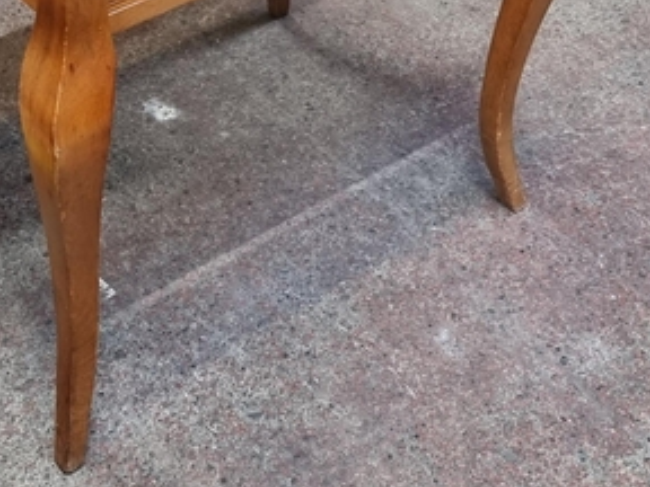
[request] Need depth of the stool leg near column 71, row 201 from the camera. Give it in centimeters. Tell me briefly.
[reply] In camera coordinates, the stool leg near column 71, row 201 has a depth of 159.1cm.
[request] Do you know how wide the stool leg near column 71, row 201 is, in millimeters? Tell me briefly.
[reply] Measured across, the stool leg near column 71, row 201 comes to 41mm.
